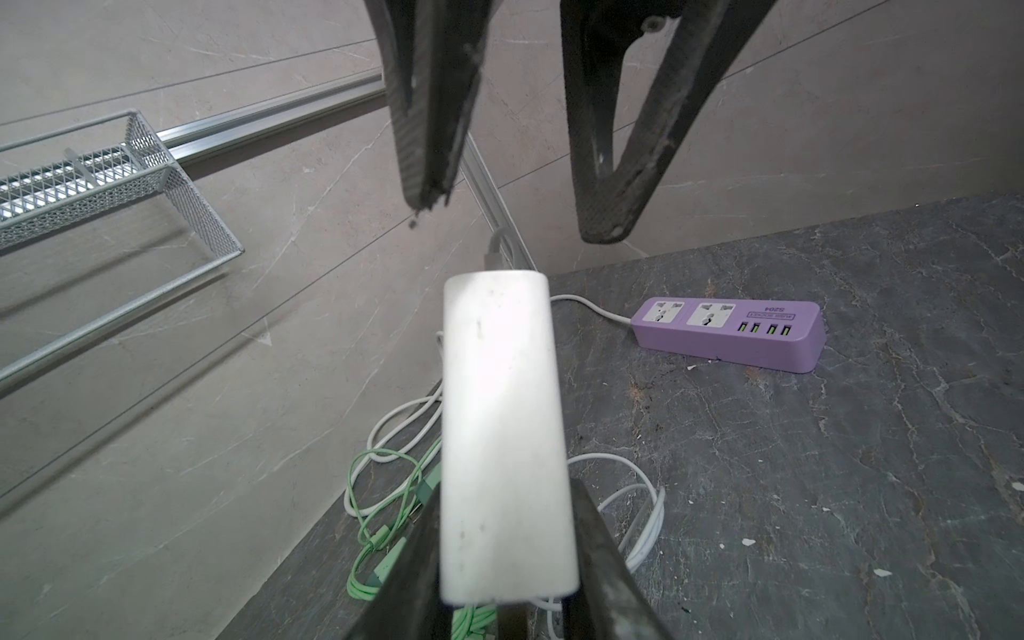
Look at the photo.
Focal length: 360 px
Question: When pixel columns are numbered from the right, which object has the smaller column index, the plug at column 502, row 422 or the purple power strip at column 731, row 327?
Answer: The purple power strip

Question: If you widened the canvas to add room next to the purple power strip at column 731, row 327 on the side away from the plug at column 502, row 422, which edge would you extend, right or left?
Answer: Right

Question: Would the lens need a shorter focus distance for the purple power strip at column 731, row 327 than for the plug at column 502, row 422?
Answer: No

Question: If depth is the z coordinate along the optical axis, pointing away from the lens, is the depth of the purple power strip at column 731, row 327 higher than that of the plug at column 502, row 422?
Answer: Yes

